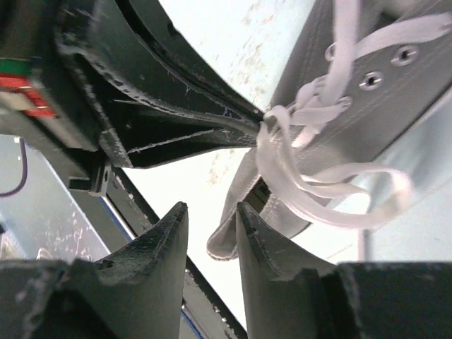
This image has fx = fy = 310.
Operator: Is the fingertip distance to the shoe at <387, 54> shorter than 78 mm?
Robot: Nope
